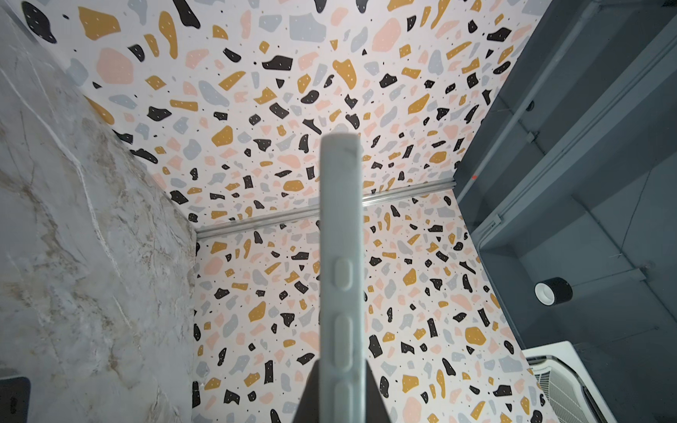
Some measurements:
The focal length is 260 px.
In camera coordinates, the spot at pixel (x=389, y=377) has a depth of 27.7 in.
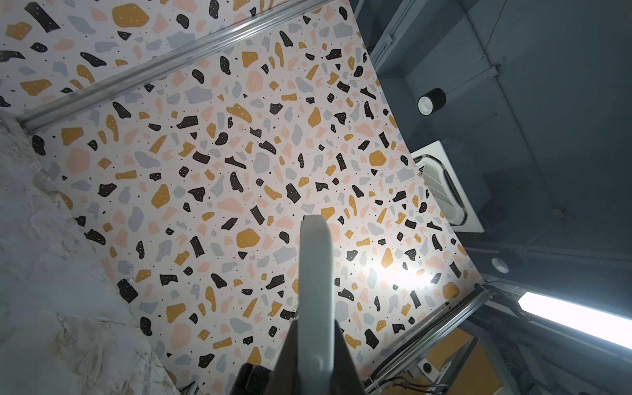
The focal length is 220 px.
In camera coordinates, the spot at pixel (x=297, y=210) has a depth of 27.0 in.
